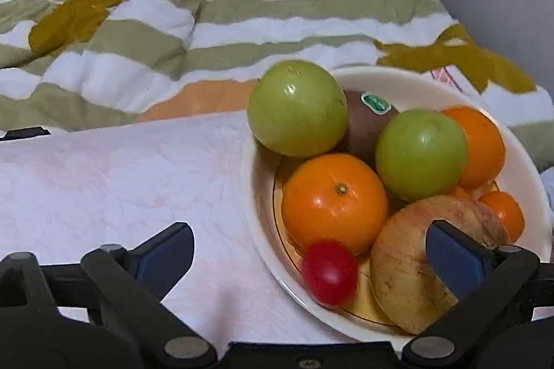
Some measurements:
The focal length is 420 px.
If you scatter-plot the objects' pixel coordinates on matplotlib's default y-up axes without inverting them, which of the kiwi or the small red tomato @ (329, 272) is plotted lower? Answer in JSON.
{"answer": "the kiwi"}
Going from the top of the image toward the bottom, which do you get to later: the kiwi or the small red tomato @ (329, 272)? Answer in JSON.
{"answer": "the small red tomato"}
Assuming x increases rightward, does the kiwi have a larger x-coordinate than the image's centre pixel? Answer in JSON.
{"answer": "yes"}
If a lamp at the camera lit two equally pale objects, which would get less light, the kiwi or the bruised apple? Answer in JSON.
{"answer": "the kiwi"}
